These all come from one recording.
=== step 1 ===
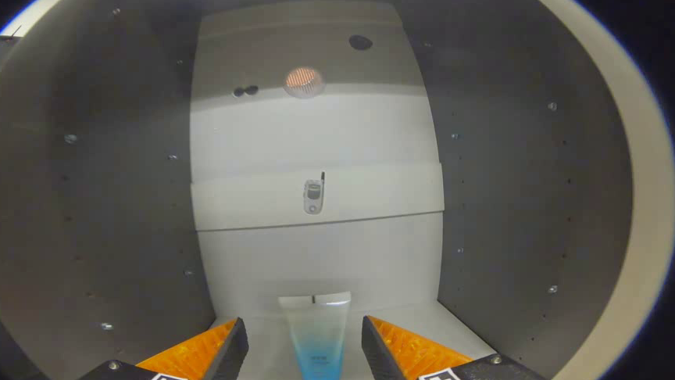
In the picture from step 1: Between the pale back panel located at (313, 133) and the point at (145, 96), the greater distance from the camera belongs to the pale back panel located at (313, 133).
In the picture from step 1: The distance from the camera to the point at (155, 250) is 20.8 centimetres.
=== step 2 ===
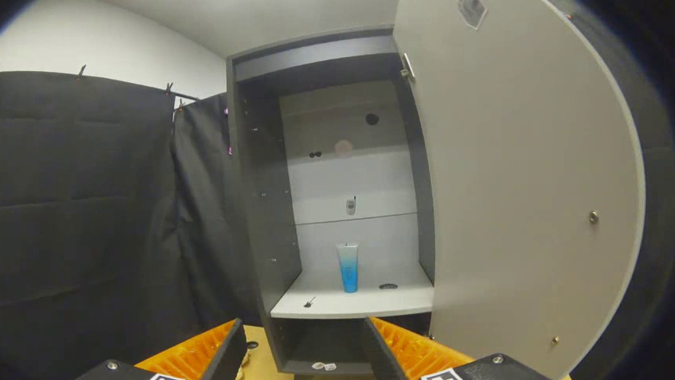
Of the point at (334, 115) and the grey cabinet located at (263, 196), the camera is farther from the point at (334, 115).
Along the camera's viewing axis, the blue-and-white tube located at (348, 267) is 55.2 centimetres out.
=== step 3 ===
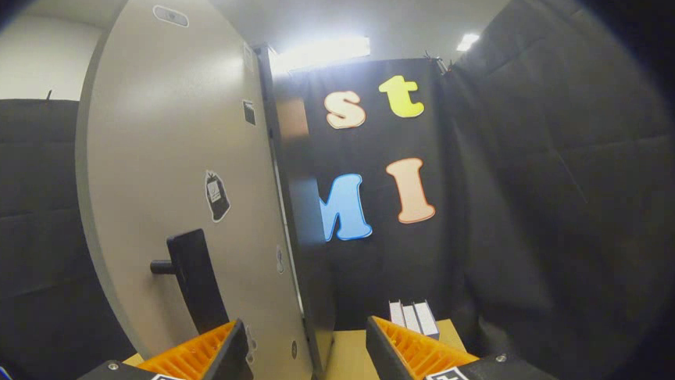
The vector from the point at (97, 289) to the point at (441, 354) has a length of 135.8 centimetres.
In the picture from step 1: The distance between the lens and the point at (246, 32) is 33.6 centimetres.
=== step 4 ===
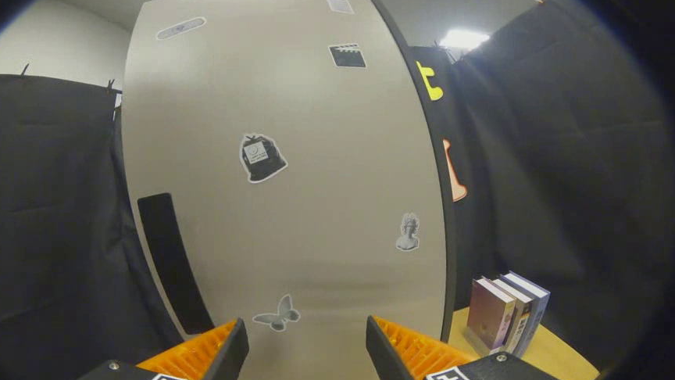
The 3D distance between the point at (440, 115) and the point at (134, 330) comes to 165.6 centimetres.
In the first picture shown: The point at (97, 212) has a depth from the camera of 13.3 centimetres.
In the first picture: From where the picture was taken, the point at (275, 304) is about 31.4 centimetres away.
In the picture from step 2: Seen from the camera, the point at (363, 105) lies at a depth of 72.7 centimetres.
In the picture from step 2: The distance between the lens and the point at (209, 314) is 95.3 centimetres.
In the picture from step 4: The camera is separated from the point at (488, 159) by 102.0 centimetres.
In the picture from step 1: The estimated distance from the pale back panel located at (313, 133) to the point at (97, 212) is 27.2 centimetres.
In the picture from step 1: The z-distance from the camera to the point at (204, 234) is 31.0 centimetres.
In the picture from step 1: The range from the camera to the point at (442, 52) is 28.0 centimetres.
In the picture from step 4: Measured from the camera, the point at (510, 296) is 41.4 centimetres away.
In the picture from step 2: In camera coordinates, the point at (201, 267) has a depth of 99.9 centimetres.
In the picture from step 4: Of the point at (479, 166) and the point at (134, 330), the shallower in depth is the point at (134, 330).
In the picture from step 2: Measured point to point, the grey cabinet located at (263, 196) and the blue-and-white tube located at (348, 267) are 26.6 centimetres apart.
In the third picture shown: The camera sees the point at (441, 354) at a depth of 8.7 centimetres.
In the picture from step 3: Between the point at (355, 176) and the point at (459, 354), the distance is 102.4 centimetres.
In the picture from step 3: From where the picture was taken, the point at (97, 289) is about 69.3 centimetres away.
